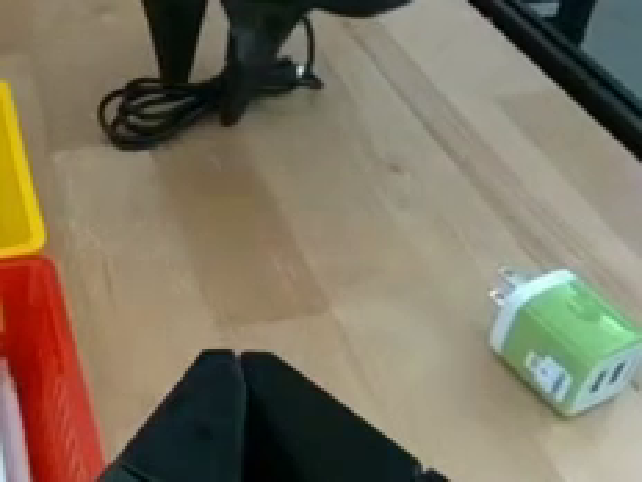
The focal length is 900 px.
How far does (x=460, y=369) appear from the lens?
1.133 feet

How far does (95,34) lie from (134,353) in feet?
0.840

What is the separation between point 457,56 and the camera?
0.541 meters

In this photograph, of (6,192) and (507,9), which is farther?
(507,9)

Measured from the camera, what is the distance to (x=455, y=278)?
1.267ft

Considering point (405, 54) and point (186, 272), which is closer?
point (186, 272)

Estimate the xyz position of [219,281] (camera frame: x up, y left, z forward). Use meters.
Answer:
(-0.016, 0.041, 0.363)

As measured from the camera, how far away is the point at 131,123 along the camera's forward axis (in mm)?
437

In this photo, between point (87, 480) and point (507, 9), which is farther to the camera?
point (507, 9)

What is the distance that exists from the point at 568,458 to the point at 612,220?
0.481 ft

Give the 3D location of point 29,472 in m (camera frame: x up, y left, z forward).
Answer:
(-0.067, 0.084, 0.249)

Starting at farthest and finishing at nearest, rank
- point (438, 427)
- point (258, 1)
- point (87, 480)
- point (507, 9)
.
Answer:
point (507, 9) > point (258, 1) > point (438, 427) > point (87, 480)

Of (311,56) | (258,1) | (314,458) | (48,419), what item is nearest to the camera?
(314,458)

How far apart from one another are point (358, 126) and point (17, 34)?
0.206 metres

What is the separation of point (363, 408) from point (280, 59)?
0.226 m

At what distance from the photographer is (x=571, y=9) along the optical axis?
2.823ft

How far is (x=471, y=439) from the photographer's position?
1.054ft

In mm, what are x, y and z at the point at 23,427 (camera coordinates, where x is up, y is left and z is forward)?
(-57, 90, 261)

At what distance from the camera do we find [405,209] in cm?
41.8

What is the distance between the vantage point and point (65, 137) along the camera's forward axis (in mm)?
426

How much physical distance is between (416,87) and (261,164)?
0.118 m

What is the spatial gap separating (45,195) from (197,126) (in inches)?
3.68

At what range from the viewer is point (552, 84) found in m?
0.526
